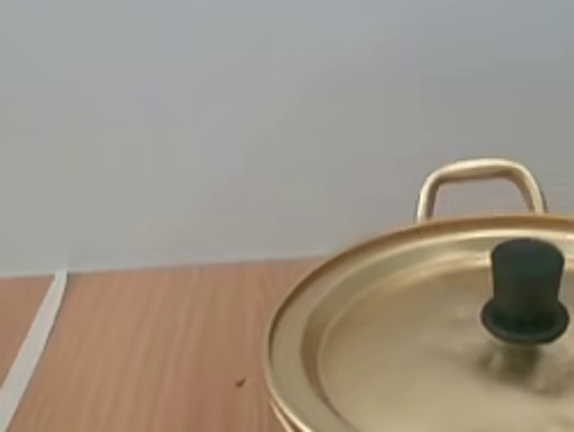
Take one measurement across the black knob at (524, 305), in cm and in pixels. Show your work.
Real size ≈ 3.5 cm
Opposite edges: (524, 237), (524, 348)
Apparent size = 348 - 237 = 111 px
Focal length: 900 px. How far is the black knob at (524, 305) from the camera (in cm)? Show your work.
Distance from the camera = focal length * real size / apparent size = 900 * 3.5 / 111 = 28.4 cm
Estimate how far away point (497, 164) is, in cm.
37.1
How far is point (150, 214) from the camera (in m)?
0.487
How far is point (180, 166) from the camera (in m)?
0.474
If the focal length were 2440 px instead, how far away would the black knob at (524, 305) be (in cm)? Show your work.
Distance from the camera = focal length * real size / apparent size = 2440 * 3.5 / 111 = 76.9 cm
